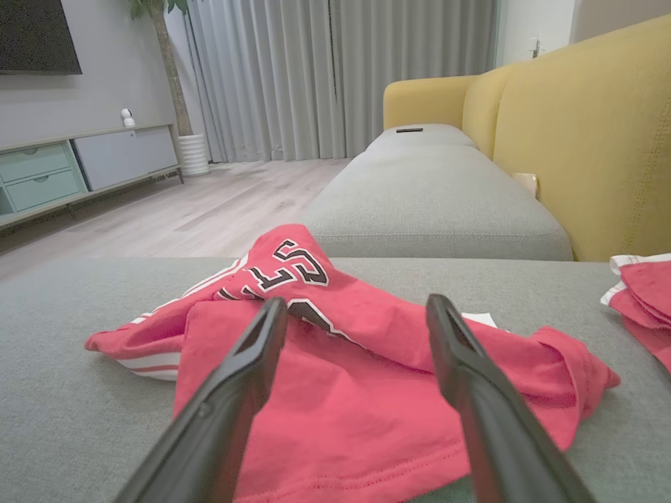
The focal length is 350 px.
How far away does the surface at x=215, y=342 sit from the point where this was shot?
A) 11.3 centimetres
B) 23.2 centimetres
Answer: B
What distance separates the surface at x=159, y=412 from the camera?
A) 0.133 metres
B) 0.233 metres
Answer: B
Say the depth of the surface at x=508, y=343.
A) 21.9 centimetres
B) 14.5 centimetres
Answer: A
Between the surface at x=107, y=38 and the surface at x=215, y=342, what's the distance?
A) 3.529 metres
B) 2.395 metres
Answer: A
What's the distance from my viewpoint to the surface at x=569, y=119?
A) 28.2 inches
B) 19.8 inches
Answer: A
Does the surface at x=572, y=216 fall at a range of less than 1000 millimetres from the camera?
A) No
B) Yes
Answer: B
